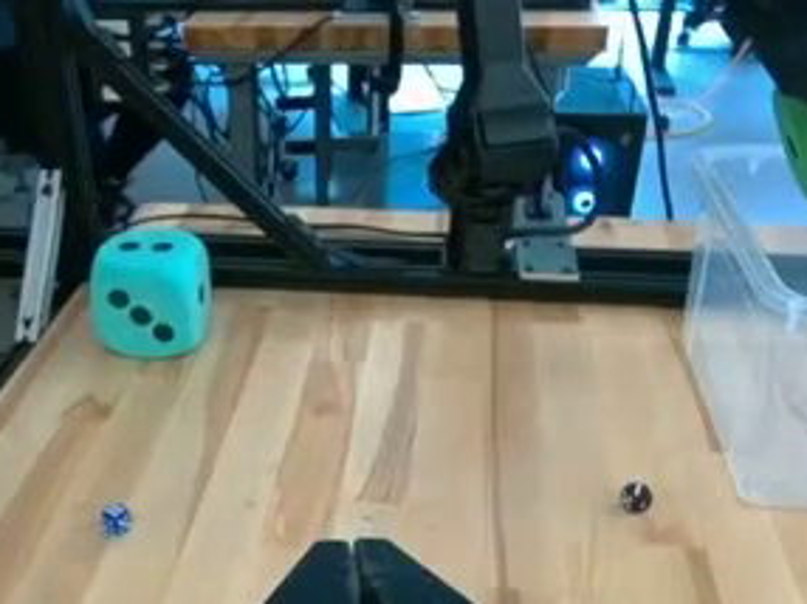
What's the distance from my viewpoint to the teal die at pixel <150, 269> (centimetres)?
Depth: 69.6 centimetres.
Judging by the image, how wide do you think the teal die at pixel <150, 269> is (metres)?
Probably around 0.090 metres.
